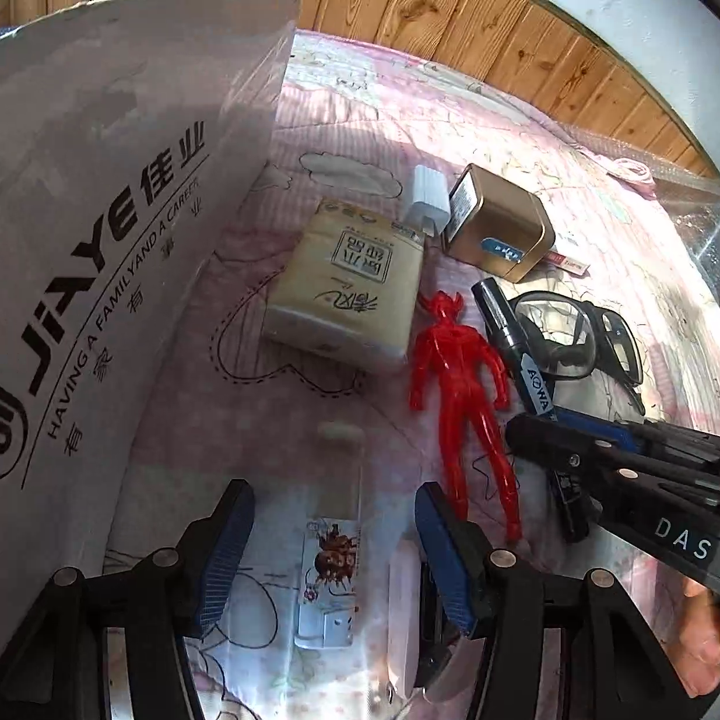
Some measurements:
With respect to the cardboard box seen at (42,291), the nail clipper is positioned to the right in the frame.
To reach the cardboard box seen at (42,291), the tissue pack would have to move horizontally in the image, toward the left.
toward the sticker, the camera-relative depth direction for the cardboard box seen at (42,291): farther
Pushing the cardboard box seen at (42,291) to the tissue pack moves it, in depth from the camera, farther
